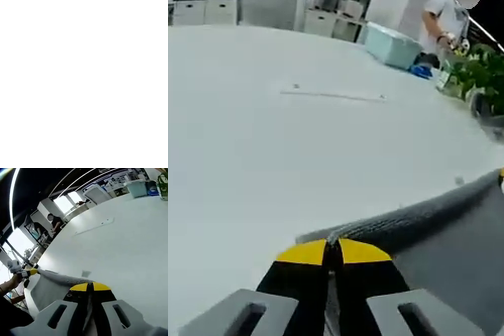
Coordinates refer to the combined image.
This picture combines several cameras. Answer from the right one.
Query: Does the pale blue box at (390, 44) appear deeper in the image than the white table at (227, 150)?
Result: Yes
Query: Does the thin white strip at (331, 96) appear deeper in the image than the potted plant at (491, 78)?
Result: No
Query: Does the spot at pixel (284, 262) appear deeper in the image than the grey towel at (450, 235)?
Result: No
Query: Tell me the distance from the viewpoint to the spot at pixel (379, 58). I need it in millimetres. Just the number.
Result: 760
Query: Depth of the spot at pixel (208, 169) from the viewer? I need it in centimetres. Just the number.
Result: 19.2
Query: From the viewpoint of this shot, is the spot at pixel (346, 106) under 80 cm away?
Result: Yes
